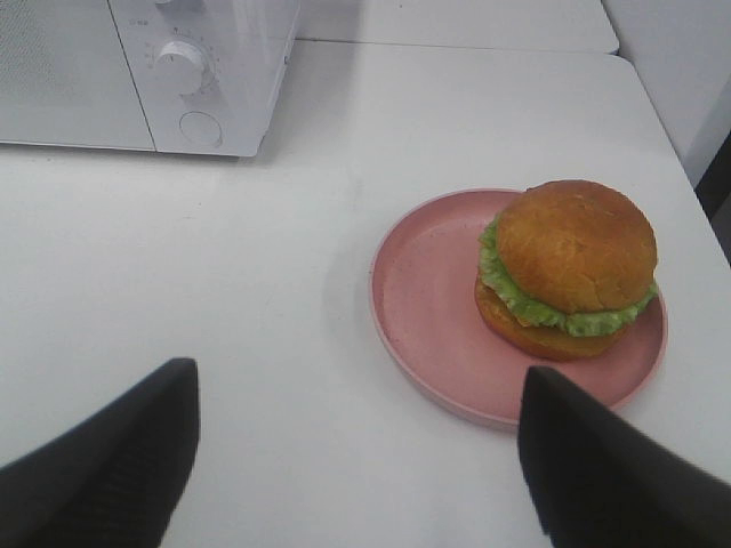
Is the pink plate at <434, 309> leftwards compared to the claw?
No
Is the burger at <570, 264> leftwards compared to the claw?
No
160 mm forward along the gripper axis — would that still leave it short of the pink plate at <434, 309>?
Yes
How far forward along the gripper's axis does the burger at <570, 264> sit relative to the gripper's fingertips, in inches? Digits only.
8.2
